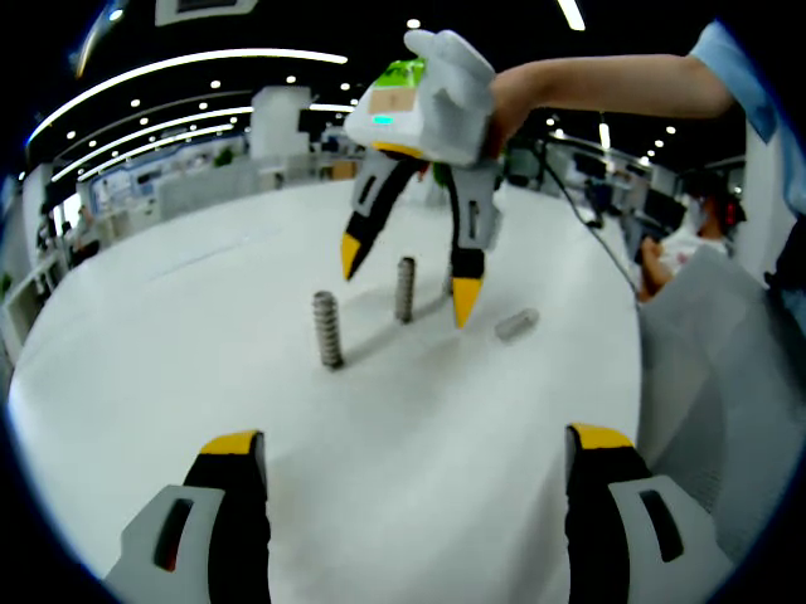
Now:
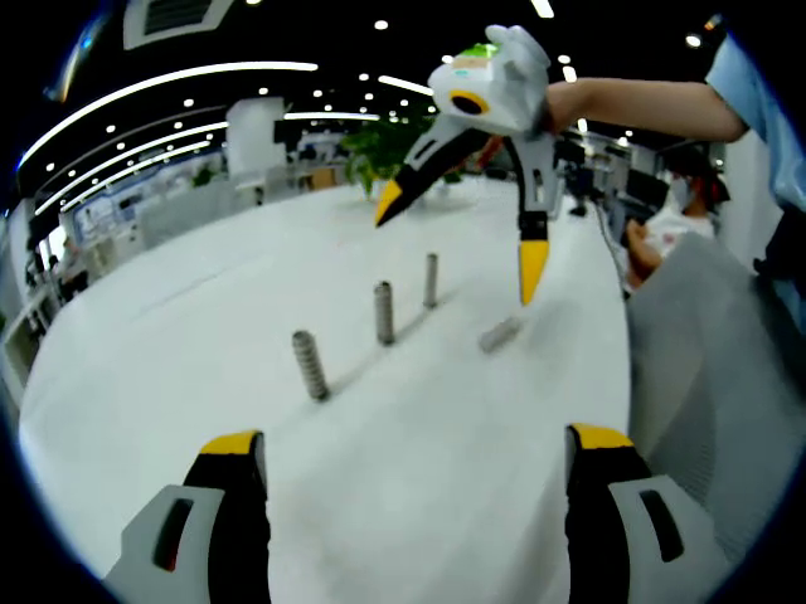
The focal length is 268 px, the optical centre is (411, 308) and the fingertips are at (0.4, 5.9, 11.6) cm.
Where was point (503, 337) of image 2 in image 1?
[520, 327]
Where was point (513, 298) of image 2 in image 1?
[530, 293]
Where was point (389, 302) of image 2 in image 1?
[412, 279]
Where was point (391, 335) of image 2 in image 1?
[409, 313]
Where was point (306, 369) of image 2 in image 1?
[324, 332]
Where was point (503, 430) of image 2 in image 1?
[514, 417]
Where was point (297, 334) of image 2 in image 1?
[319, 293]
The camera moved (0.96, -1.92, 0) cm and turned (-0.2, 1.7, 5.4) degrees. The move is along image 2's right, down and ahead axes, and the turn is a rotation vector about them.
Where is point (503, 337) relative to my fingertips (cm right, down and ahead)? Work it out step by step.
In image 1: (520, 327)
Lens distortion: small
With the camera's turn undone = (520, 327) rotated by (0.2, -1.7, -5.4) degrees = (512, 316)
Disparity in y = 316 - 337 = -21 px
Pixels from centre = 316 - 308 = 8 px
Depth = (focal length * move down - pixels from centre * move ahead) / disparity = (268 * (-1.92) - 8 * 0) / (-21) = (-514.56 - 0) / (-21) = -514.56 / (-21) = 24.5 cm
Right of the camera: about 8.8 cm
Down from the camera: about 2.8 cm
Offset = (right, down, depth) - fingertips = (8.8, 2.8, 24.5) - (0.4, 5.9, 11.6) = (8.4, -3.1, 12.9) cm
Between the fingers? no
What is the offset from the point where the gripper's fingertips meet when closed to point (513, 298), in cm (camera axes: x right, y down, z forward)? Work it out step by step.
In image 1: (530, 293)
Lens distortion: too large to triangulate
Depth by eye: about 30.3 cm
Right of the camera: about 12.1 cm
Down from the camera: about -1.2 cm
Offset = (right, down, depth) - fingertips = (12.1, -1.2, 30.3) - (0.4, 5.9, 11.6) = (11.7, -7.1, 18.7) cm
Between the fingers? no
